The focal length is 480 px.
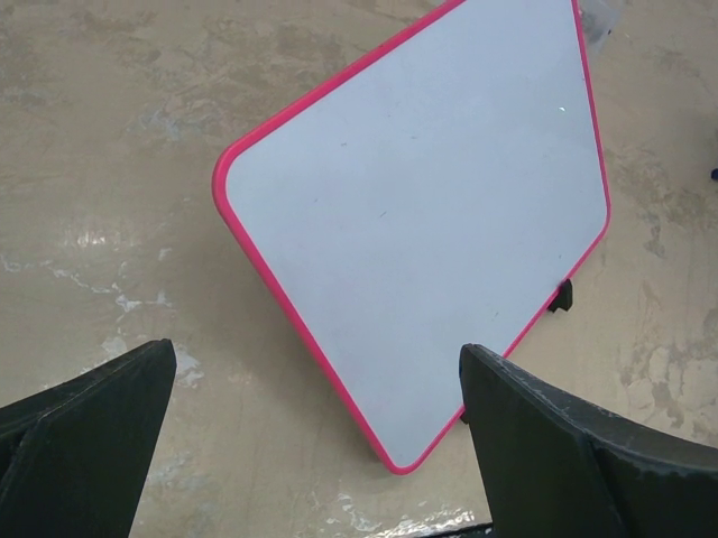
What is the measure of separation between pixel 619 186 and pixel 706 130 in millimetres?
204

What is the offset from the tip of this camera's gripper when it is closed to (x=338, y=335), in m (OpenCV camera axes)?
(0.001, 0.016, 0.151)

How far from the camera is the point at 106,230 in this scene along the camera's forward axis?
37.1 centimetres

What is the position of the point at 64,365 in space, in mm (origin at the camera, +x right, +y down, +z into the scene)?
(-211, 69, 334)

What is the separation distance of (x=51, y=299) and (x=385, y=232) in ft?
0.821

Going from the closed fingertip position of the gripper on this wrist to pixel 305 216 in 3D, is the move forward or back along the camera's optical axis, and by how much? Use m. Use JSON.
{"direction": "forward", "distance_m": 0.120}

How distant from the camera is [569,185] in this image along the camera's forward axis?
44.0 cm

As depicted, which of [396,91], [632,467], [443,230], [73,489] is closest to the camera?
[632,467]

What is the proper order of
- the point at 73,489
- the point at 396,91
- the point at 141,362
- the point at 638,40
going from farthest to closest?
1. the point at 638,40
2. the point at 396,91
3. the point at 141,362
4. the point at 73,489

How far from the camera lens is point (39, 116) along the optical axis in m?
0.381

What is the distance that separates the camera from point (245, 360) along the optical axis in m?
0.377

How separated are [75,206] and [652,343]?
1.867ft

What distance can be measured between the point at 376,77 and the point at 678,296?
1.521 feet

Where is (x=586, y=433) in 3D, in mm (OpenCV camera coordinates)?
(38, 28, 81)

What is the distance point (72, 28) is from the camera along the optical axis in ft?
1.355

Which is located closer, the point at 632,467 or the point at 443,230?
the point at 632,467

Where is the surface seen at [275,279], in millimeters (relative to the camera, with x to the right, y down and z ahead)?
(-46, 6, 263)

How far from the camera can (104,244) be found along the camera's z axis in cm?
36.7

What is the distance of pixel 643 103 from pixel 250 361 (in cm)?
59.8

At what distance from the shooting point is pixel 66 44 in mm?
406

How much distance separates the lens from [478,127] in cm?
34.7

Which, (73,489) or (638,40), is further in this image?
(638,40)

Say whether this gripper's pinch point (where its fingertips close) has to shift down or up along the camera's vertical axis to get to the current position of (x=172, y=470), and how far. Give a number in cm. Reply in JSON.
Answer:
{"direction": "down", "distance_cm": 11.9}

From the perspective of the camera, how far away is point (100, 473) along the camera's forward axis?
9.9 cm

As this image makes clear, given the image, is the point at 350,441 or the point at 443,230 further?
the point at 350,441

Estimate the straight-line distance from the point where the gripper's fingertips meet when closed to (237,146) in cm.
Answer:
13.2
